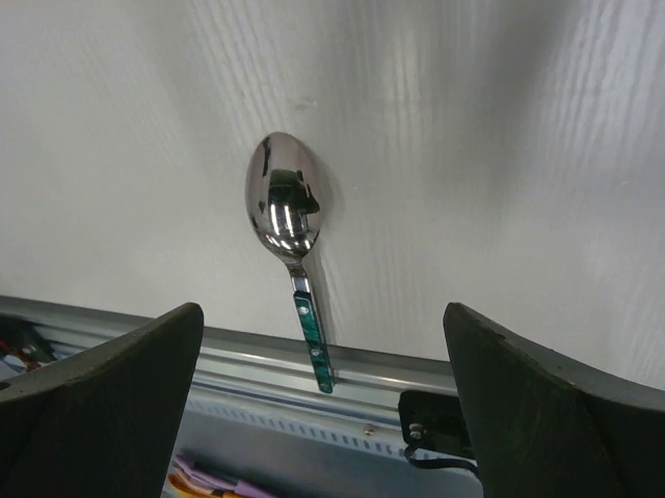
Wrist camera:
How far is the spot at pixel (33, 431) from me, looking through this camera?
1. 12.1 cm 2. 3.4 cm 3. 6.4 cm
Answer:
3
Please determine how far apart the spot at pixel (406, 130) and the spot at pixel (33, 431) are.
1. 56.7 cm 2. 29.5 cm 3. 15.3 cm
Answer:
3
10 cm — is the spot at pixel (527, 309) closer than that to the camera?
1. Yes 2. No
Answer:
2
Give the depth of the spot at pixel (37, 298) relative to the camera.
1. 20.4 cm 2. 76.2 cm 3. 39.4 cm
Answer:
3
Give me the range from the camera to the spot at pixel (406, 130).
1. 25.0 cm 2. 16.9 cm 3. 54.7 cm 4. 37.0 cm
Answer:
2
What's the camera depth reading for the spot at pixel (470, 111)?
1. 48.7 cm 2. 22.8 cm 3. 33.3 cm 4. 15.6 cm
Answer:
4
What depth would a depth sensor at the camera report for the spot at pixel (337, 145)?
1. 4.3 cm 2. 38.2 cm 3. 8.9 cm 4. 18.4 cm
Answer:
4
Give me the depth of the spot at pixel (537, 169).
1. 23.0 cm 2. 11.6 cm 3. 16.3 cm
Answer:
3
